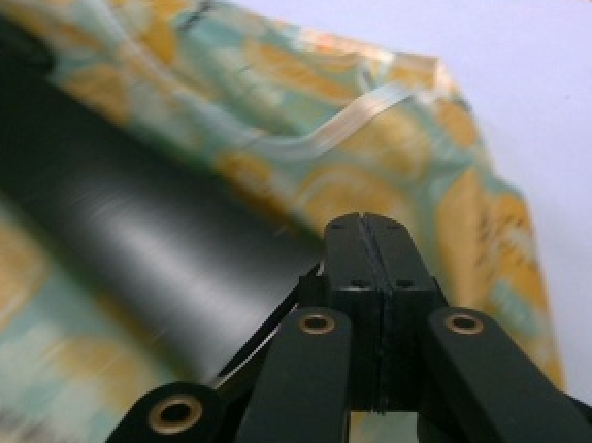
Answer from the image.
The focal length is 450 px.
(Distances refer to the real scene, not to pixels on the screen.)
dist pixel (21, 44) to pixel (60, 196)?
9.1 centimeters

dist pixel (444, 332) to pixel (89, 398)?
10.2 centimeters

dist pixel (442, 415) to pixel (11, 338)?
12.5 centimeters

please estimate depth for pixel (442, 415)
6.7 centimeters

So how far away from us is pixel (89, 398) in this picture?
12.4 centimeters

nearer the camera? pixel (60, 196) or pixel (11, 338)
pixel (11, 338)

